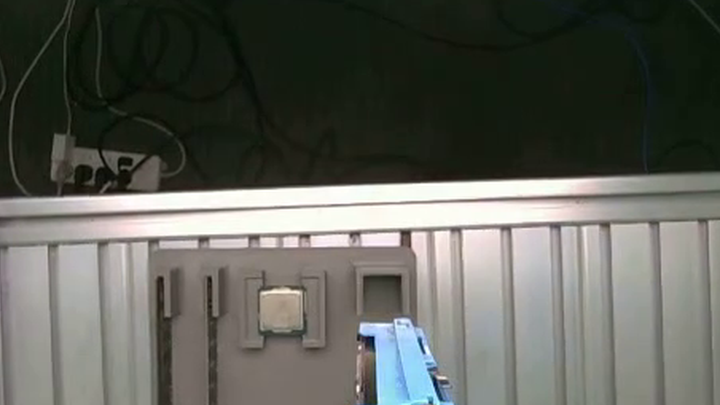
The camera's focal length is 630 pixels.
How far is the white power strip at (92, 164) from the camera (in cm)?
128.9
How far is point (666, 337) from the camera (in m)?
0.498
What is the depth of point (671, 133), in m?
1.340
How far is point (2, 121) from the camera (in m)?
1.316
